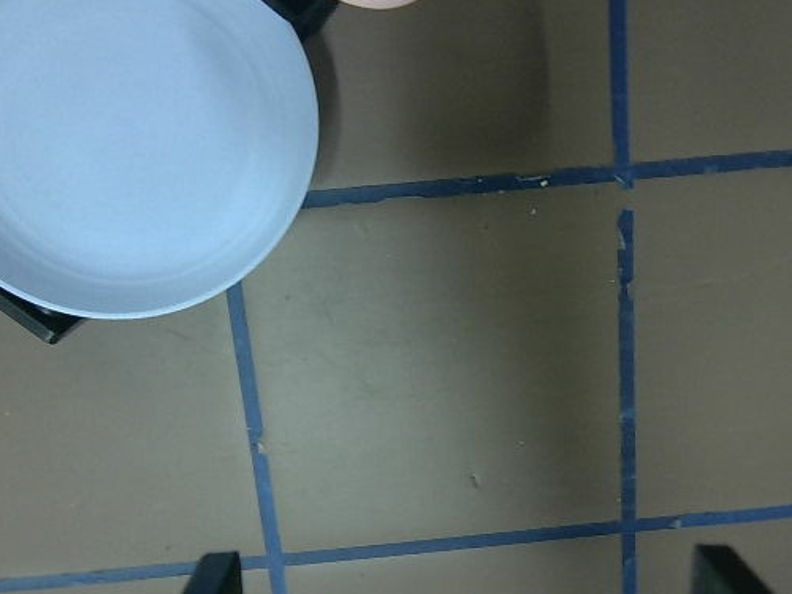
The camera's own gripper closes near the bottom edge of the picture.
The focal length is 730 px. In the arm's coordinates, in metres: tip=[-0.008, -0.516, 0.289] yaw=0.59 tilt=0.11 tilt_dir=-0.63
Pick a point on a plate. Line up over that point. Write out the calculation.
Plate: at (108, 110)
Where the gripper would land: (407, 291)
Offset right in the image ≈ -0.161 m
Offset up in the image ≈ 0.110 m
Image right, in the arm's axes = (cos(yaw), sin(yaw)) = (cos(0.59), sin(0.59)) = (0.831, 0.556)
Image up, in the arm's axes = (-sin(yaw), cos(yaw)) = (-0.556, 0.831)
Move = offset right * image right + offset up * image up = -0.161 * (0.831, 0.556) + 0.110 * (-0.556, 0.831) = (-0.195, 0.002) m
Target = tip + move = (-0.008, -0.516) + (-0.195, 0.002) = (-0.203, -0.514) m
Distance to move = sqrt((-0.195)^2 + 0.002^2) = 0.195 m
Lined up to begin with (within 0.02 m)? 0.195 >= 0.02, so no
